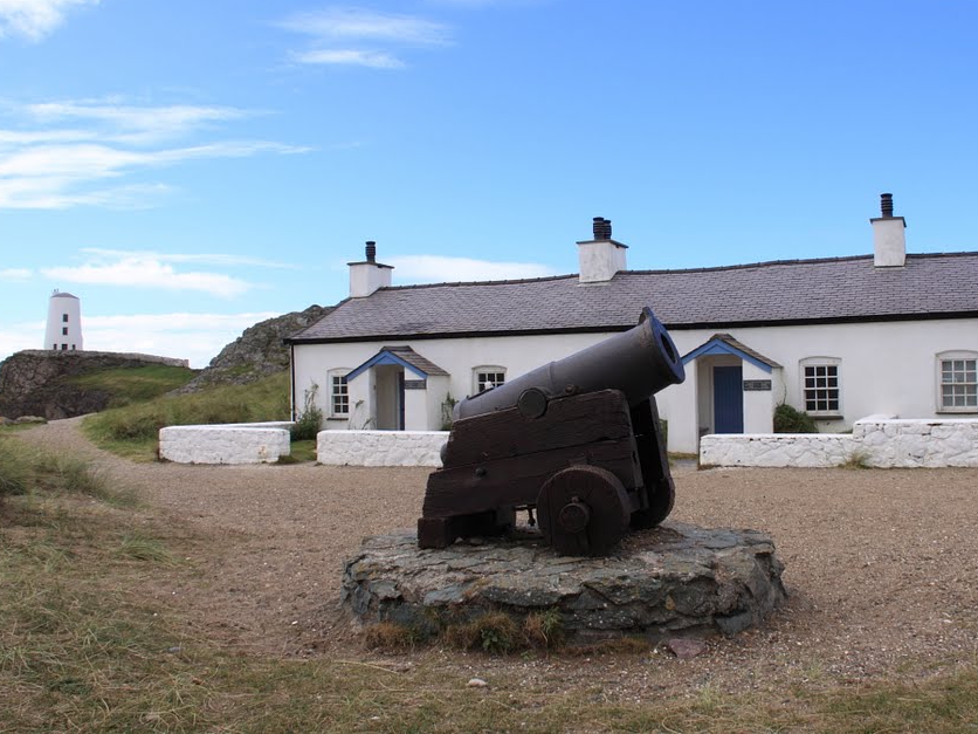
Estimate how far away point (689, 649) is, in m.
5.562
